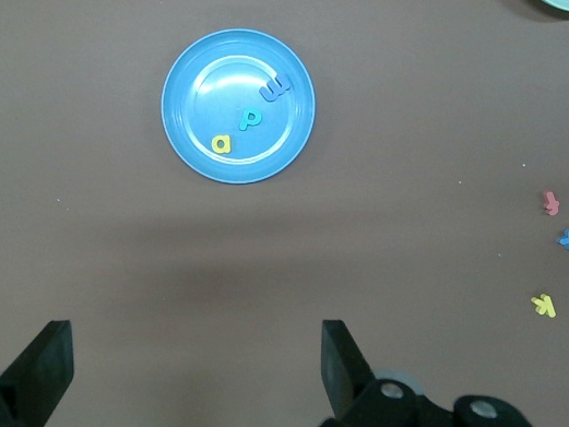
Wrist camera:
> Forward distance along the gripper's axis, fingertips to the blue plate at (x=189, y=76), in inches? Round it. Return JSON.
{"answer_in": 16}
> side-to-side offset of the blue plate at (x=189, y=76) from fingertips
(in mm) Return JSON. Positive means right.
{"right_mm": -37}
